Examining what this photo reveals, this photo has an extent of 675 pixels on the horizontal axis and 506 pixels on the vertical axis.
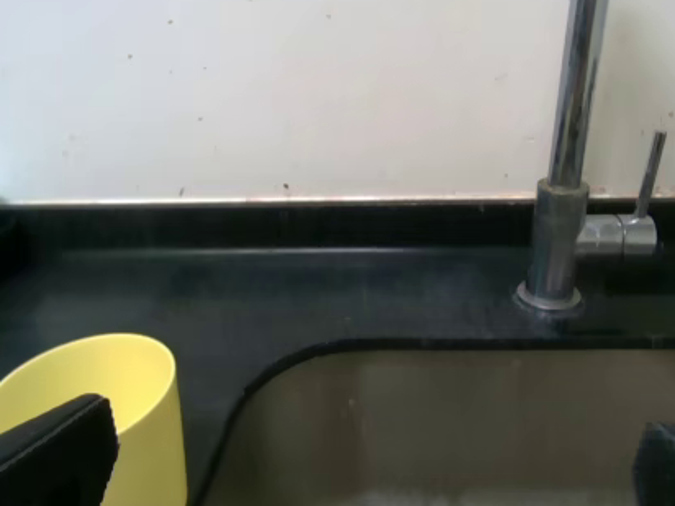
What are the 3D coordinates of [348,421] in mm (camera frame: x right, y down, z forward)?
(8, 120, 384)

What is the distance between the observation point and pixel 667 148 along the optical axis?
1.639ft

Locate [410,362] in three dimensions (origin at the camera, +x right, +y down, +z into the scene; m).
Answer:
(0.055, 0.081, 0.396)

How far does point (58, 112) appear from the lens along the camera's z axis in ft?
1.77

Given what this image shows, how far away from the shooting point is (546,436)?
387 millimetres

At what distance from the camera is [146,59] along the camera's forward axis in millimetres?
508

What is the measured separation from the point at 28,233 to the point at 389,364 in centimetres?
41.3

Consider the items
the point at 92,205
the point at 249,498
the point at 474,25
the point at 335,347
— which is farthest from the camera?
the point at 92,205

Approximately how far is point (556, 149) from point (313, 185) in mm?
242

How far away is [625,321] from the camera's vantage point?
405mm

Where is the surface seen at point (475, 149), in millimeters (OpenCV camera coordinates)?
(135, -100, 511)

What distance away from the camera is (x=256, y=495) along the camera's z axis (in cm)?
32.0

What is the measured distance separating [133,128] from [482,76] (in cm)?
33.9

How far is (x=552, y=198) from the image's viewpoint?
39.4cm

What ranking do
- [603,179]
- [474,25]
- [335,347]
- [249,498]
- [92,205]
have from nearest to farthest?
1. [249,498]
2. [335,347]
3. [474,25]
4. [603,179]
5. [92,205]

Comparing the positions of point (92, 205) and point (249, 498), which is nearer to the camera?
point (249, 498)

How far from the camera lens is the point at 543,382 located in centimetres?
38.6

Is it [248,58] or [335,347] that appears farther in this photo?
[248,58]

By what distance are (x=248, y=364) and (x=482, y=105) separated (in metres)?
0.31

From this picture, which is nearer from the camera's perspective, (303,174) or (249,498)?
(249,498)

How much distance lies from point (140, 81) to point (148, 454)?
393mm

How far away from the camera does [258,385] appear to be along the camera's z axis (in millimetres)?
360

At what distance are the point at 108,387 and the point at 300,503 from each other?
140 mm
